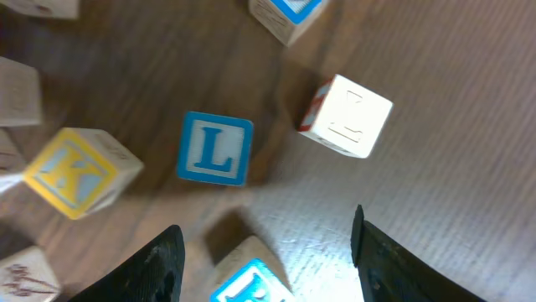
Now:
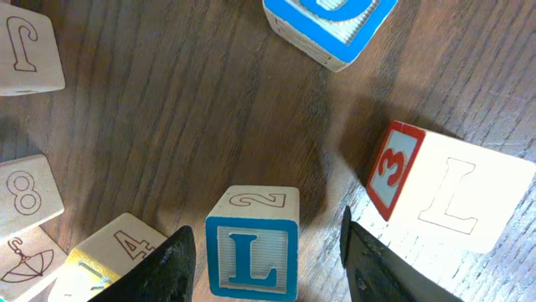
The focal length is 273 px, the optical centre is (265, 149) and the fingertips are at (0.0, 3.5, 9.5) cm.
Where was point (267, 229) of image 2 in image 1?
[230, 125]
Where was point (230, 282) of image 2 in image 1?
[195, 166]
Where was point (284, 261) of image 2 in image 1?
[238, 152]
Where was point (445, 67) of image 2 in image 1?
[355, 57]
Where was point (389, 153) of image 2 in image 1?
[315, 100]
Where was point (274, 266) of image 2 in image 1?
[231, 156]
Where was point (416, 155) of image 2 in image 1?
[330, 88]
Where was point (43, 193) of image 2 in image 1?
[31, 99]
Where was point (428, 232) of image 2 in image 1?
[333, 139]
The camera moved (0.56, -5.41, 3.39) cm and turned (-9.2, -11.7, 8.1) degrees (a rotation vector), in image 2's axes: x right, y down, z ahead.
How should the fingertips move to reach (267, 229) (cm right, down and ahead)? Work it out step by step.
Match in image 1: (230, 125)
Lens distortion: small
Corrected for the turn = (230, 125) rotated by (9.2, 11.7, -8.1) degrees = (279, 81)
Disparity in y = 81 - 229 = -148 px
Pixels from centre = 81 - 149 = -68 px
Depth = (focal length * move down - pixels from centre * move ahead) / disparity = (273 * (-5.41) - (-68) * 3.39) / (-148) = (-1476.93 - (-230.52)) / (-148) = -1246.41 / (-148) = 8.4 cm
Right of the camera = (x - centre x) * depth / focal length = (267 - 265) * 8.4 / 273 = 0.1 cm
Down from the camera = (y - centre y) * depth / focal length = (229 - 149) * 8.4 / 273 = 2.5 cm
From the fingertips = (right, down, depth) - fingertips = (0.1, 2.5, 8.4) - (0.0, 3.5, 9.5) = (0.1, -1.0, -1.1) cm
Would closing now pinch that exact spot? maybe
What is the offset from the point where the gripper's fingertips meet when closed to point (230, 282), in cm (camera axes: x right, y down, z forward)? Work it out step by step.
Match in image 1: (195, 166)
Lens distortion: small
Corrected for the turn = (195, 166) rotated by (9.2, 11.7, -8.1) degrees = (252, 128)
Disparity in y = 128 - 282 = -154 px
Pixels from centre = 128 - 149 = -21 px
Depth = (focal length * move down - pixels from centre * move ahead) / disparity = (273 * (-5.41) - (-21) * 3.39) / (-154) = (-1476.93 - (-71.19)) / (-154) = -1405.74 / (-154) = 9.1 cm
Right of the camera = (x - centre x) * depth / focal length = (230 - 265) * 9.1 / 273 = -1.2 cm
Down from the camera = (y - centre y) * depth / focal length = (282 - 149) * 9.1 / 273 = 4.4 cm
From the fingertips = (right, down, depth) - fingertips = (-1.2, 4.4, 9.1) - (0.0, 3.5, 9.5) = (-1.2, 0.9, -0.4) cm
Would closing now pinch that exact spot? yes
